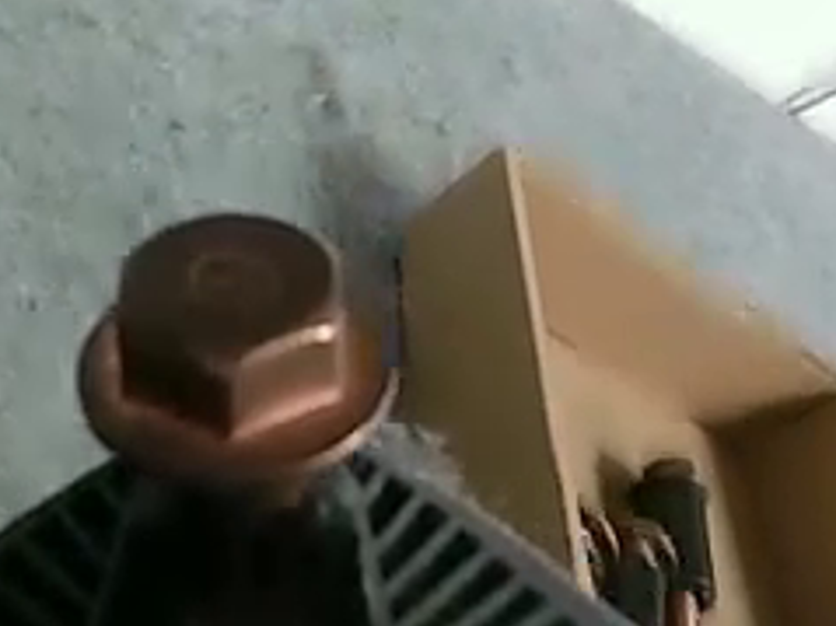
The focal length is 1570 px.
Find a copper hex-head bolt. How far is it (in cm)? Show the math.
Position in the image: (232, 368)
Opposite edges: (93, 422), (345, 301)
Size in the image = √((345 - 93)² + (422 - 301)²) = 280 px
True size ≈ 1.9 cm
Distance from the camera = focal length · true size / size in the image = 1570 · 1.9 / 280 = 10.7 cm
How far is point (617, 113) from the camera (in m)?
0.56
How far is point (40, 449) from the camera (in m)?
0.27
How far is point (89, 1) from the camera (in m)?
0.36
